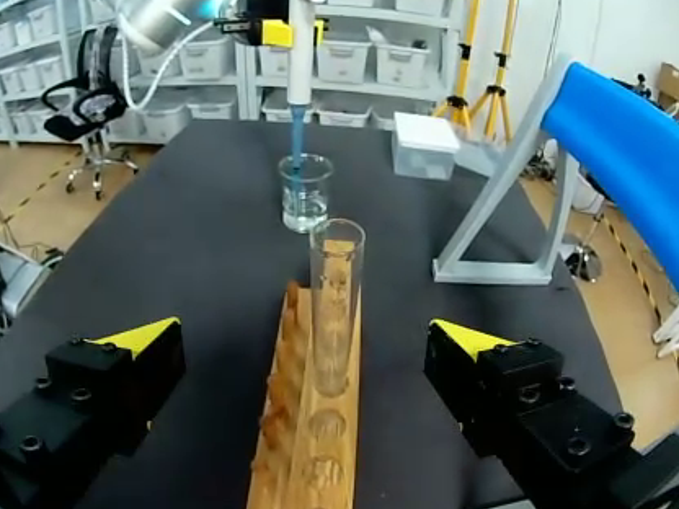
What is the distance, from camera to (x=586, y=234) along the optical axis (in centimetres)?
177.1

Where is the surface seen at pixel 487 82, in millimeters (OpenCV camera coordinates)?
(1043, -1125, 1986)

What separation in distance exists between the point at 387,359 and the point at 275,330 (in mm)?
112

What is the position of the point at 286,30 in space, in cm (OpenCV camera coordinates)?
(-4.8, -21.2, 27.5)

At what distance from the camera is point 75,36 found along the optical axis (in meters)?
1.504

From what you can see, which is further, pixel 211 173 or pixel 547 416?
pixel 211 173

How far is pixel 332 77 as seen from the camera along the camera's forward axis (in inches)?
64.86

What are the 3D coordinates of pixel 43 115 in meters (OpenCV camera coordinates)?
(-2.381, -1.032, 1.831)

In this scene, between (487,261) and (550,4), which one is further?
(550,4)

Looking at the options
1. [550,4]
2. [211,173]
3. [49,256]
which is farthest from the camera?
[550,4]

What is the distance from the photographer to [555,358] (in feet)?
0.245

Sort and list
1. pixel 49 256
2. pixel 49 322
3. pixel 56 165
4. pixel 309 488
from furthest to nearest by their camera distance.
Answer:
pixel 56 165
pixel 49 256
pixel 49 322
pixel 309 488

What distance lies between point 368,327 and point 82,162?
2551 mm

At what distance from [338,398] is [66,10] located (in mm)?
2769

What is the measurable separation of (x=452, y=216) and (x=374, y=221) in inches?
4.80

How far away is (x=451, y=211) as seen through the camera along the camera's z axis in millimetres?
498

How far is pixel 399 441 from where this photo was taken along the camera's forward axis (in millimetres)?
256

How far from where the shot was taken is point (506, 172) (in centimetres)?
29.5

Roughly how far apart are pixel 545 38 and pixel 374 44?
53.13 inches

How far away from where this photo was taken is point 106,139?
198.0 cm

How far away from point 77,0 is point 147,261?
2610 millimetres

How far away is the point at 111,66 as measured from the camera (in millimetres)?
1502
